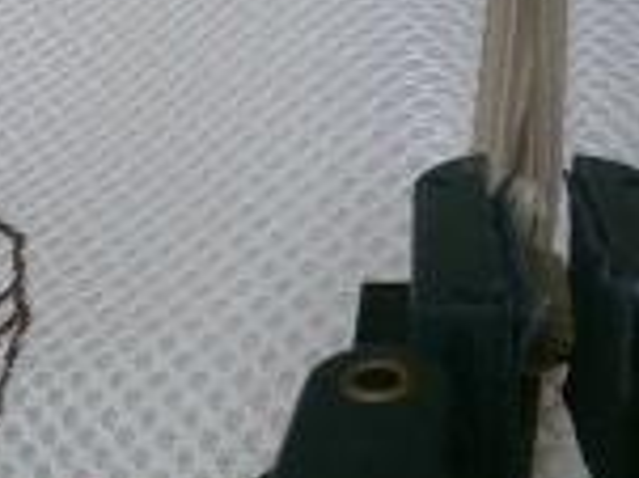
From where this photo was taken, how far away is pixel column 598, row 23?
A: 8.1 cm
B: 16.5 cm
C: 68.3 cm
D: 33.6 cm
Answer: B
Where along the depth axis is pixel column 476, row 310, counting from the camera?
A: 16.6 cm
B: 7.7 cm
Answer: B
distance from camera to pixel column 353, row 310?
A: 1.9 cm
B: 7.6 cm
C: 3.8 cm
D: 15.4 cm
Answer: D
Checking: how far is pixel column 404, row 420 from pixel column 598, row 23?
A: 7.6 cm
B: 19.0 cm
C: 12.0 cm
D: 30.0 cm
Answer: C
For pixel column 543, row 425 and pixel column 404, row 420, which is farther from the camera?
A: pixel column 543, row 425
B: pixel column 404, row 420
Answer: A
From the camera, how far is pixel column 336, row 14?
A: 17.9 cm
B: 8.8 cm
C: 4.4 cm
D: 36.2 cm
Answer: A
Camera-to-pixel column 387, row 48 range?
A: 17.3 cm
B: 24.9 cm
Answer: A
